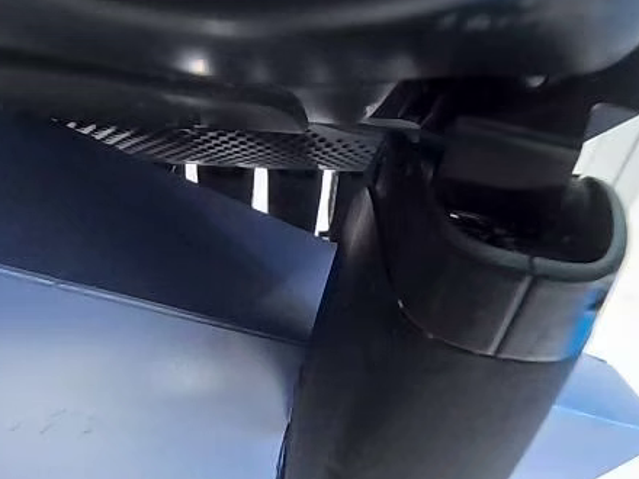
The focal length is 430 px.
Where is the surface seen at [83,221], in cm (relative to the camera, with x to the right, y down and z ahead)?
(-4.1, -0.3, 7.5)

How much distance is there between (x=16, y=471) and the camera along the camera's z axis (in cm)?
8.9

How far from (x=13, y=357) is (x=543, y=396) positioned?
82mm

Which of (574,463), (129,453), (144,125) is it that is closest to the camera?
(144,125)

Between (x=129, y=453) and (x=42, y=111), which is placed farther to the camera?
(x=129, y=453)

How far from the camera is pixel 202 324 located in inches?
2.77

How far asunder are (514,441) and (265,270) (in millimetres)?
52

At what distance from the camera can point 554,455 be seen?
4.71 inches

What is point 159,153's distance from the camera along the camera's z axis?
0.088 m

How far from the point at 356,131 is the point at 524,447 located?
2.12 inches

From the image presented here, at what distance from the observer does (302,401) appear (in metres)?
0.062

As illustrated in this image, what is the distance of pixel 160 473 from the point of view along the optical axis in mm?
95

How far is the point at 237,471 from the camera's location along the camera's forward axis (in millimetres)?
98

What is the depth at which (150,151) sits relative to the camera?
88 millimetres

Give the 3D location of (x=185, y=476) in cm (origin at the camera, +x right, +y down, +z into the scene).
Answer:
(-3.2, 5.7, 9.7)

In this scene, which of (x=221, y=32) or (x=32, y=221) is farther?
(x=32, y=221)

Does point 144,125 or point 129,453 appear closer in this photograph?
point 144,125

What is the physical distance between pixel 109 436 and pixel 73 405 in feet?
0.038

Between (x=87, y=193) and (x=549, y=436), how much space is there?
12.7cm

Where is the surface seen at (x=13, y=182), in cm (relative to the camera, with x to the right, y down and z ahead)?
(-5.3, -1.0, 7.4)

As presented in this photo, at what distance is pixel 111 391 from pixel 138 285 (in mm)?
25

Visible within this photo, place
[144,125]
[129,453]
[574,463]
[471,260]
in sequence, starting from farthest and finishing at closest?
[574,463] → [129,453] → [144,125] → [471,260]

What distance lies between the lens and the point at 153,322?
69 millimetres
